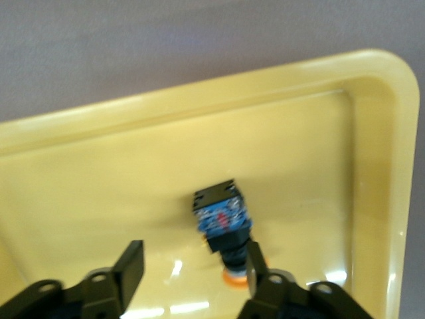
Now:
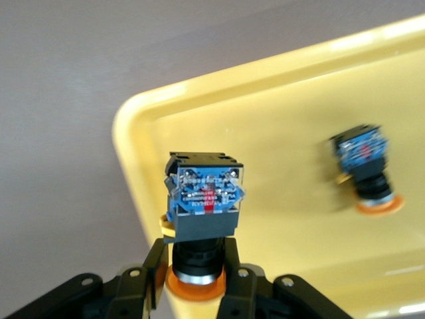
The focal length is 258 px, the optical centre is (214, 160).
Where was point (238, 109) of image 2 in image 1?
[77, 154]
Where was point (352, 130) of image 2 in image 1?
[216, 189]
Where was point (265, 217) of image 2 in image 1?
hidden
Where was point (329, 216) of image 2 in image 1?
[200, 273]
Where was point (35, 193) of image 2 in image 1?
out of view
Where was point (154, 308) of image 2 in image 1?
on the gripper
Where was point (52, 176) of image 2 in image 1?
out of view
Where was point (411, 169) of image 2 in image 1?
[289, 227]
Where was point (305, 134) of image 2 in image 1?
[165, 187]
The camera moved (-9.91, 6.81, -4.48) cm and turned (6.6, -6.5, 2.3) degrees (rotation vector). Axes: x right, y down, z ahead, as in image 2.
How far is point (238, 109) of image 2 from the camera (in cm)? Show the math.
Match in image 1: (77, 154)
Lens distortion: small
With the camera's turn undone = (77, 154) rotated by (-6.6, 6.5, -2.3) degrees = (112, 188)
Shift in x = 112 - 238 = -126 px
Pixels from centre = 112 - 214 = -102 px
Depth = (focal length * move right - pixels from centre * move ahead) / shift = (258 * (-9.91) - (-102) * (-4.48)) / (-126) = (-2556.78 - 456.96) / (-126) = -3013.74 / (-126) = 23.9 cm
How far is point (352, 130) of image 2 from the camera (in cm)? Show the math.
Match in image 1: (216, 189)
Lens distortion: small
With the camera's turn undone = (216, 189) rotated by (-6.6, 6.5, -2.3) degrees = (248, 219)
Shift in x = 248 - 352 = -104 px
Pixels from centre = 248 - 214 = 34 px
Depth = (focal length * move right - pixels from centre * move ahead) / shift = (258 * (-9.91) - 34 * (-4.48)) / (-104) = (-2556.78 - (-152.32)) / (-104) = -2404.46 / (-104) = 23.1 cm
